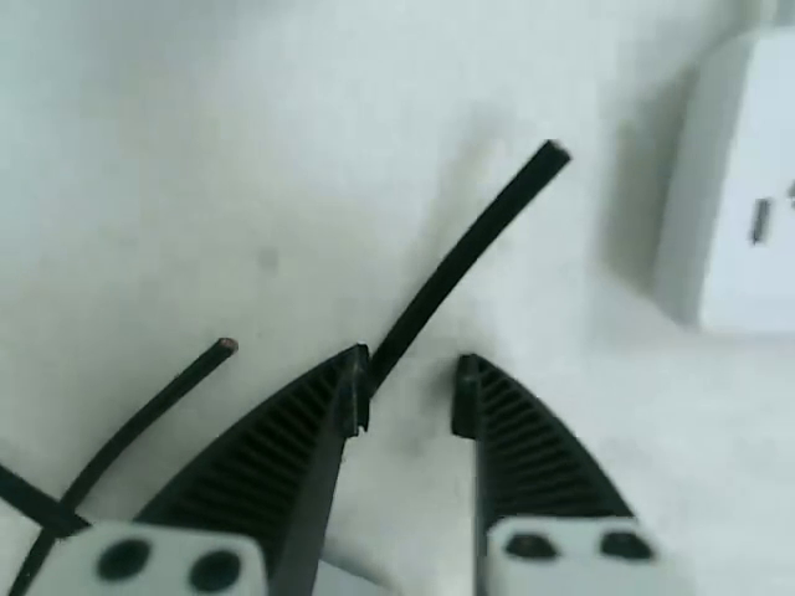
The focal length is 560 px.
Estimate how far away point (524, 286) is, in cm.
13.1
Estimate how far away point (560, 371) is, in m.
0.135
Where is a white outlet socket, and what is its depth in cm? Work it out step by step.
Position in the image: (733, 186)
Edges: (724, 46), (724, 332)
Span in pixels = 332 - 46 = 286 px
True span: about 5.4 cm
Distance = focal length * true span / span in pixels = 560 * 5.4 / 286 = 10.6 cm
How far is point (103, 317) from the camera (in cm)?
14.4
